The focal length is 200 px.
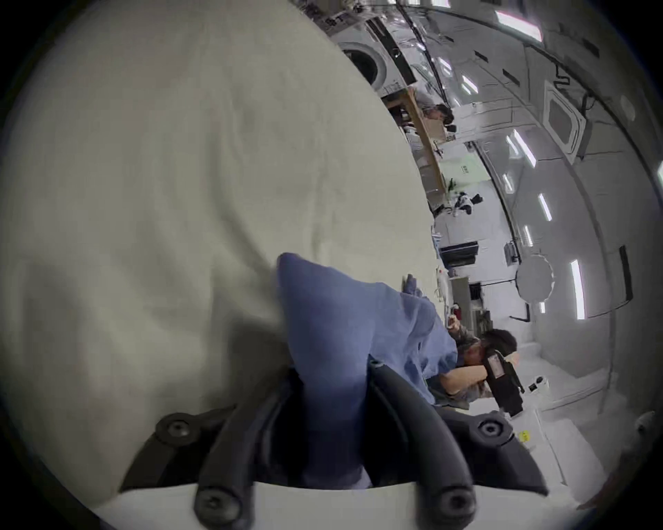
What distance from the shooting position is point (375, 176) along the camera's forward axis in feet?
0.978

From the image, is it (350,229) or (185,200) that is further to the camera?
(350,229)

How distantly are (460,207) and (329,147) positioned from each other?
4.263m

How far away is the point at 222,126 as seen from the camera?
0.283 feet

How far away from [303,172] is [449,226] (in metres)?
5.072

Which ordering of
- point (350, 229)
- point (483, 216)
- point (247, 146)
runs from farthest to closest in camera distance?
point (483, 216), point (350, 229), point (247, 146)

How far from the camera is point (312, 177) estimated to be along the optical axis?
15.4 centimetres

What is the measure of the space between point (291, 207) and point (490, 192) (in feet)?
32.921

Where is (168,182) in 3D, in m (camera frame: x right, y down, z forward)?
(-0.073, -0.037, 0.063)

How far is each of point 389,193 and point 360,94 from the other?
0.345 metres

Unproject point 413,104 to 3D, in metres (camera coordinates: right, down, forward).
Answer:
(0.605, -1.197, 1.055)

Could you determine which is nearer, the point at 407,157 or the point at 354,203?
the point at 354,203

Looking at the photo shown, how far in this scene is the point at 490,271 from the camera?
6443mm

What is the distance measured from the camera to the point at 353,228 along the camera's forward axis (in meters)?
0.201

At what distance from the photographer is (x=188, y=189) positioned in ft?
0.236

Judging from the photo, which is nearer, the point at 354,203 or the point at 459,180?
the point at 354,203

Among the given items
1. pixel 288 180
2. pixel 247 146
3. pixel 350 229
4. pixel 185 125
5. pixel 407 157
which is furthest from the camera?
pixel 407 157

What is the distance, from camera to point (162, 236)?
6.1cm

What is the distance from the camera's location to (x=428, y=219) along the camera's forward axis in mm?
920

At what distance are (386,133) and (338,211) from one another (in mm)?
536

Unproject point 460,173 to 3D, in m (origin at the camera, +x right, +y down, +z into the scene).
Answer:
(3.393, -2.426, 4.119)

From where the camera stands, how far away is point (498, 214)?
6.382 metres

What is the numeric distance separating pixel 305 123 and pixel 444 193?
2.578 m
